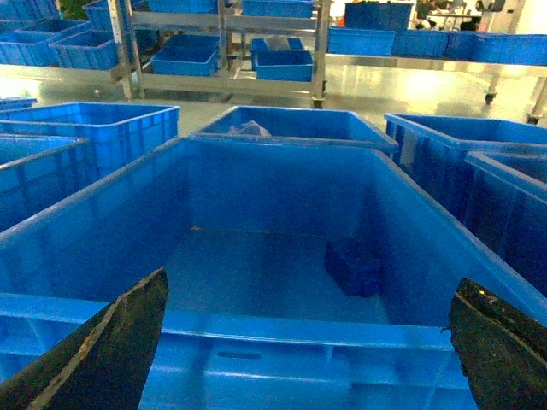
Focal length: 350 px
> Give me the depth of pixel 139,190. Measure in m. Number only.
0.398
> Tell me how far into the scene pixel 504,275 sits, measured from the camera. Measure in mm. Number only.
208
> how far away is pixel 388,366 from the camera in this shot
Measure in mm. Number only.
166
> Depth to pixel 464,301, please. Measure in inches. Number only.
3.6
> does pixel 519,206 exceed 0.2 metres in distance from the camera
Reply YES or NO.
YES.
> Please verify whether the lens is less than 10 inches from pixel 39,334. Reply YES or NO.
YES.
